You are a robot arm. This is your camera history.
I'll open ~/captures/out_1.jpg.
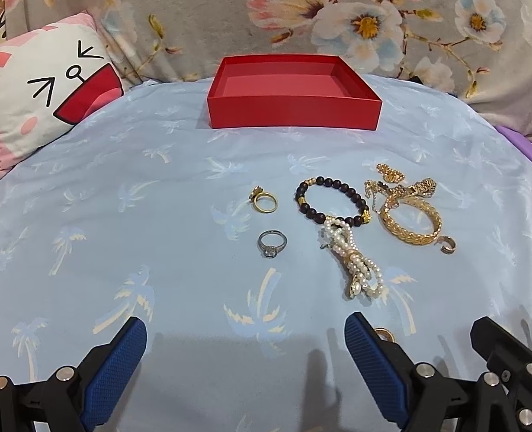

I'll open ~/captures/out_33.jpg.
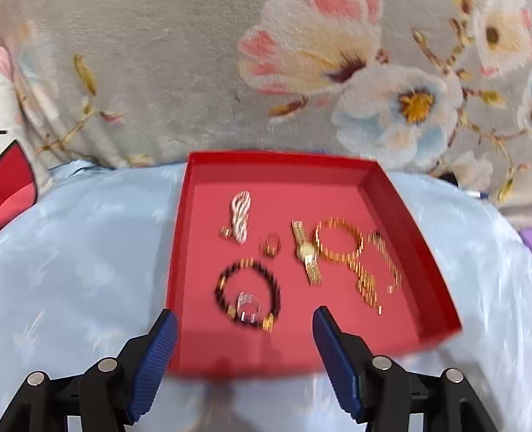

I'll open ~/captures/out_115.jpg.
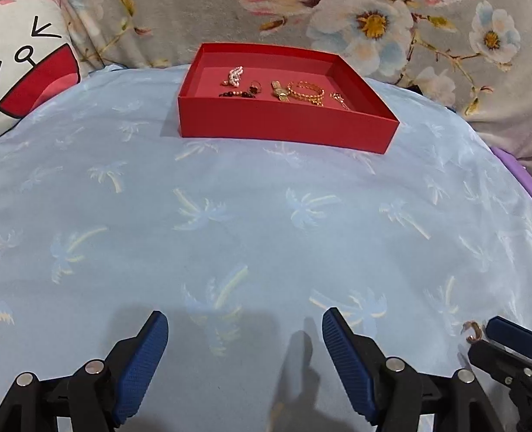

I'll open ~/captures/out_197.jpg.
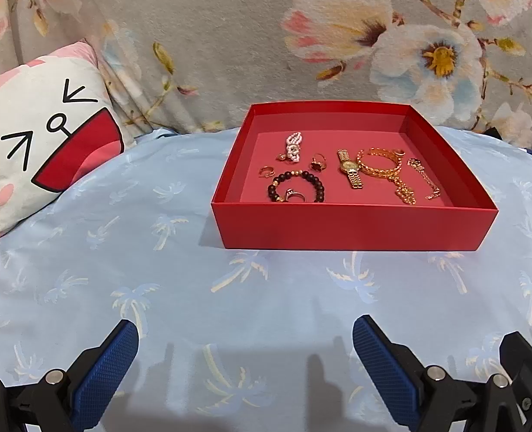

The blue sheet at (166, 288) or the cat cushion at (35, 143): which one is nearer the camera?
Comparing the blue sheet at (166, 288) and the cat cushion at (35, 143), the smaller distance from the camera belongs to the blue sheet.
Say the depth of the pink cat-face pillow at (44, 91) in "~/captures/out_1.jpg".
The range from the camera to the pink cat-face pillow at (44, 91) in "~/captures/out_1.jpg" is 0.344 m.
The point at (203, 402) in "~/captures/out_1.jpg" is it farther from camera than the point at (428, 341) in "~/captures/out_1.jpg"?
No
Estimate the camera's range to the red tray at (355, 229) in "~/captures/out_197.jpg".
The red tray at (355, 229) in "~/captures/out_197.jpg" lies at roughly 0.190 m from the camera.
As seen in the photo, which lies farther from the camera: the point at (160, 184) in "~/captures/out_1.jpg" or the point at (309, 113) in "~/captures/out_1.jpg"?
Of the point at (160, 184) in "~/captures/out_1.jpg" and the point at (309, 113) in "~/captures/out_1.jpg", the one sitting further away is the point at (309, 113) in "~/captures/out_1.jpg".
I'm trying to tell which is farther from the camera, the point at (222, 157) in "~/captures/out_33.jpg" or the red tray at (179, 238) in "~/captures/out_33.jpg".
Of the point at (222, 157) in "~/captures/out_33.jpg" and the red tray at (179, 238) in "~/captures/out_33.jpg", the one with the larger depth is the point at (222, 157) in "~/captures/out_33.jpg".
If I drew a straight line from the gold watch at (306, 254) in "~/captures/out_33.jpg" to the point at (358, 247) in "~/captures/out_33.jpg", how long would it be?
Going straight from the gold watch at (306, 254) in "~/captures/out_33.jpg" to the point at (358, 247) in "~/captures/out_33.jpg" covers 0.065 m.
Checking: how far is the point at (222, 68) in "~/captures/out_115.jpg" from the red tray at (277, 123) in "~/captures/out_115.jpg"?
The straight-line distance between the point at (222, 68) in "~/captures/out_115.jpg" and the red tray at (277, 123) in "~/captures/out_115.jpg" is 0.237 m.
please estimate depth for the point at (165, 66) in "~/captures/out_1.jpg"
The point at (165, 66) in "~/captures/out_1.jpg" has a depth from the camera of 0.556 m.
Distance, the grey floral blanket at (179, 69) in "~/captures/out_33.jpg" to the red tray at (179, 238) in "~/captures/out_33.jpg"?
The 3D distance between the grey floral blanket at (179, 69) in "~/captures/out_33.jpg" and the red tray at (179, 238) in "~/captures/out_33.jpg" comes to 0.227 m.
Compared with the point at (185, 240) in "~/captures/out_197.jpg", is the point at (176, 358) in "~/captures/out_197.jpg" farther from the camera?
No
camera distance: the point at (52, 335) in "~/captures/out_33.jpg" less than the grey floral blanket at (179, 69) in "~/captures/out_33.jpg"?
Yes
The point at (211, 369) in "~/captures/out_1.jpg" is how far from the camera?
The point at (211, 369) in "~/captures/out_1.jpg" is at a depth of 0.120 m.
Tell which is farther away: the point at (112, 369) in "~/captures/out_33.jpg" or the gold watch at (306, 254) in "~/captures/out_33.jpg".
Between the point at (112, 369) in "~/captures/out_33.jpg" and the gold watch at (306, 254) in "~/captures/out_33.jpg", the one lying at greater depth is the gold watch at (306, 254) in "~/captures/out_33.jpg".
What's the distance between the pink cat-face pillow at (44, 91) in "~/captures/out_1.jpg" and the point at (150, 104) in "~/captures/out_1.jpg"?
Measured point to point, the pink cat-face pillow at (44, 91) in "~/captures/out_1.jpg" and the point at (150, 104) in "~/captures/out_1.jpg" are 0.236 m apart.
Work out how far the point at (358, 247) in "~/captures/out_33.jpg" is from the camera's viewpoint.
The depth of the point at (358, 247) in "~/captures/out_33.jpg" is 0.279 m.
